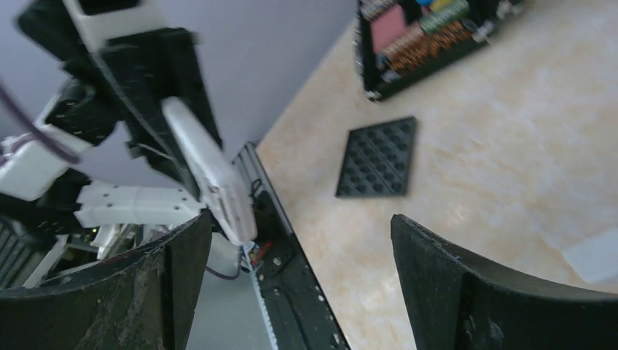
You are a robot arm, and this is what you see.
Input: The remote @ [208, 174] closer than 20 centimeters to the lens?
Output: Yes.
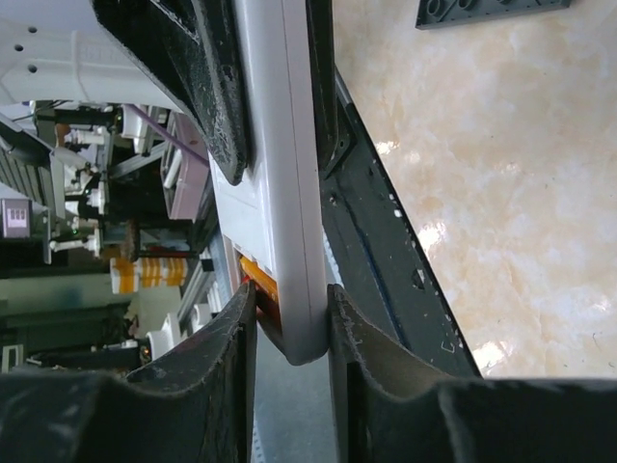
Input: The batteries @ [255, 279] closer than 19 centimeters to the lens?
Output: Yes.
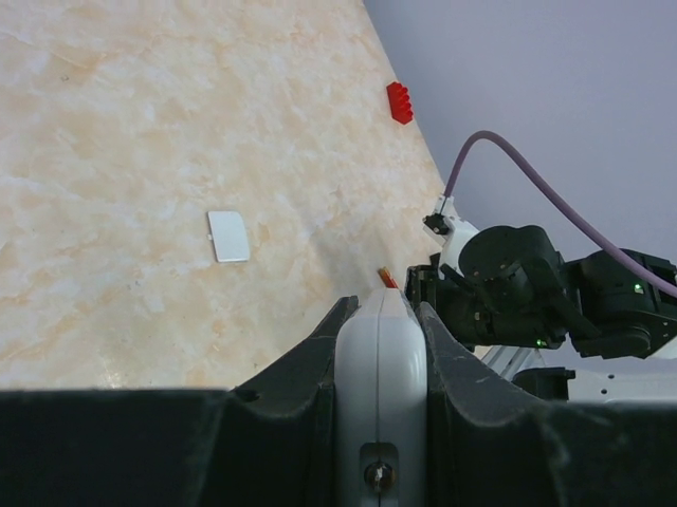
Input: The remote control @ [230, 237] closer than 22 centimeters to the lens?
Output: No.
